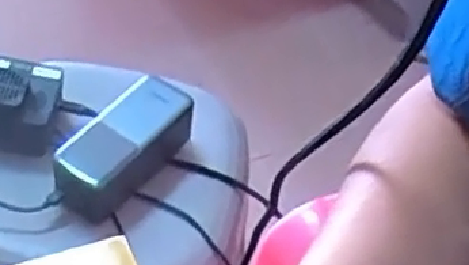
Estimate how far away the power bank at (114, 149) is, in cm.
68.5
